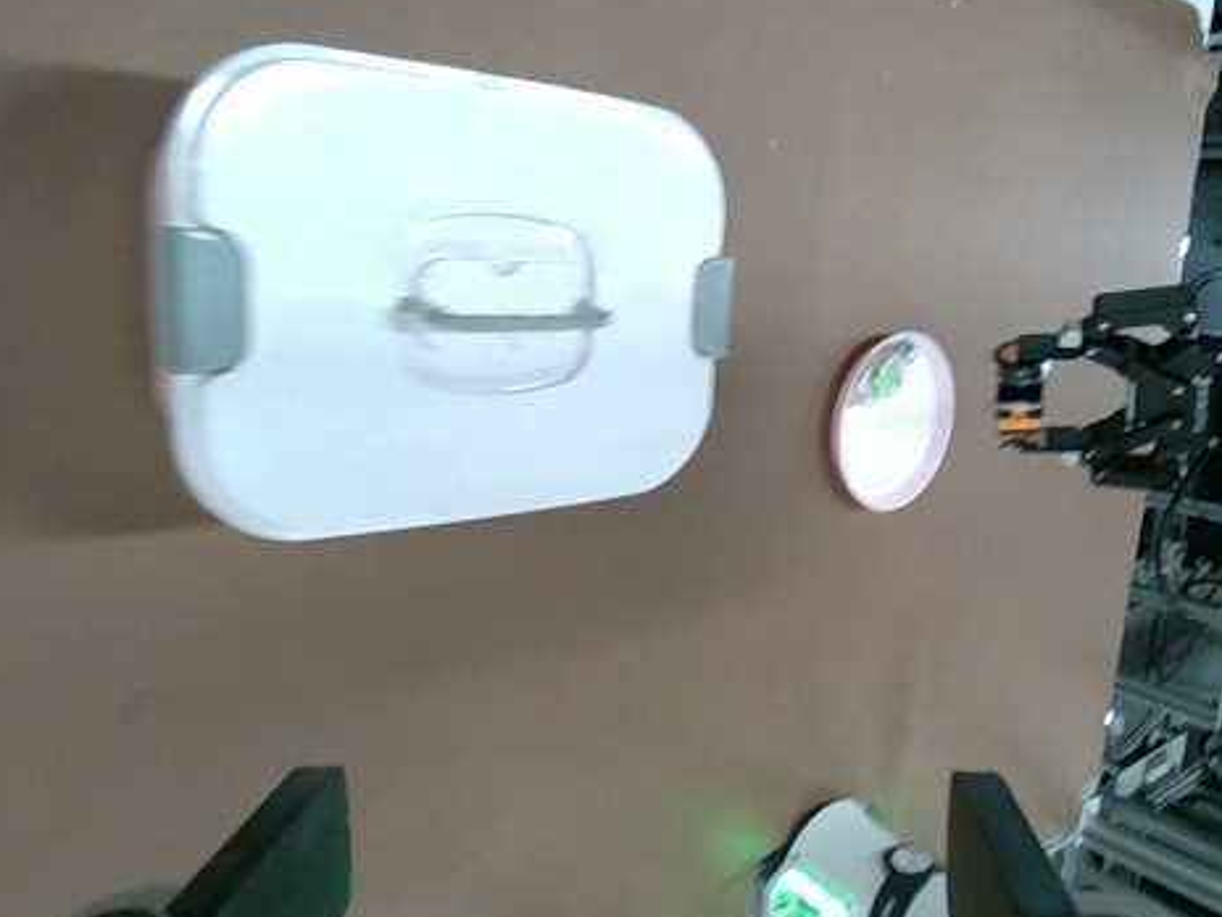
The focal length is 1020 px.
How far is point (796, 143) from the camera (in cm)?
89.9
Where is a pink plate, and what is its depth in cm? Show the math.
Position in the image: (891, 420)
Edges: (892, 335), (892, 509)
Size in the image = 509 - 335 = 174 px
Actual size ≈ 18.3 cm
Depth = focal length · actual size / size in the image = 1020 · 18.3 / 174 = 107.3 cm
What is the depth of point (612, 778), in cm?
88.3
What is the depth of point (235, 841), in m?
0.127
